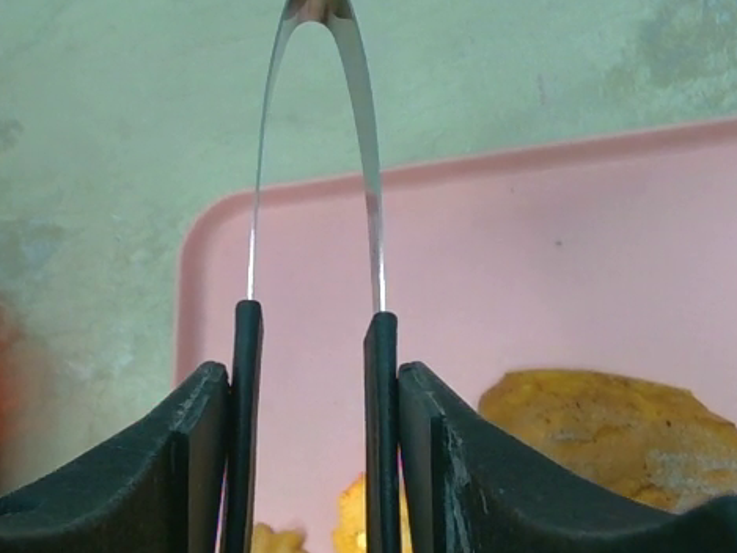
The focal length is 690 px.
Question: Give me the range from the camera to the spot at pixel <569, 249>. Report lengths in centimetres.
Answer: 29.9 cm.

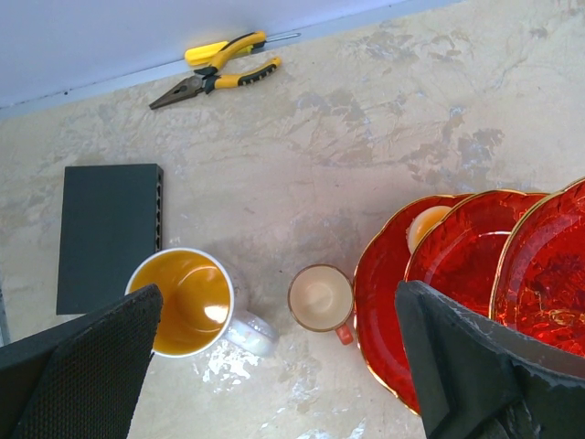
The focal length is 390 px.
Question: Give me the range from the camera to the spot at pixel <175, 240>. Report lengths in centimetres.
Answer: 44.4 cm.

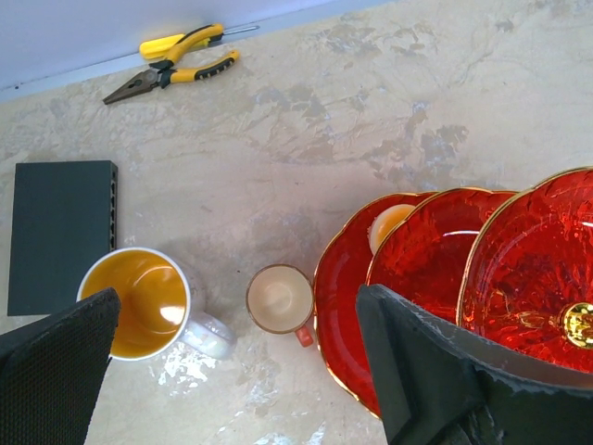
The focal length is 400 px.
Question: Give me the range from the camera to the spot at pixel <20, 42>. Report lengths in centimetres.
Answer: 40.3 cm.

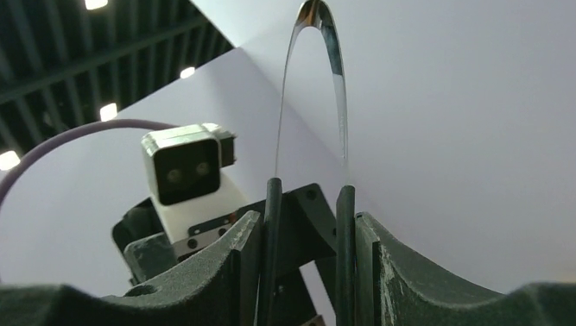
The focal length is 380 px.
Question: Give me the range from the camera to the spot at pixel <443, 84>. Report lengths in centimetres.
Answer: 68.6 cm.

